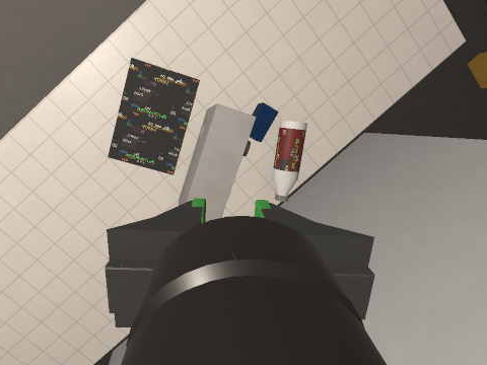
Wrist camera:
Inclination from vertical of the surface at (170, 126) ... 90°
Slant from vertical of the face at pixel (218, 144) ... 90°
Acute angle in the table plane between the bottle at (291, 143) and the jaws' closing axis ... 85°
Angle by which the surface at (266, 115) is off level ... 0°
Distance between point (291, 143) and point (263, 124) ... 3 inches
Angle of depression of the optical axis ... 73°
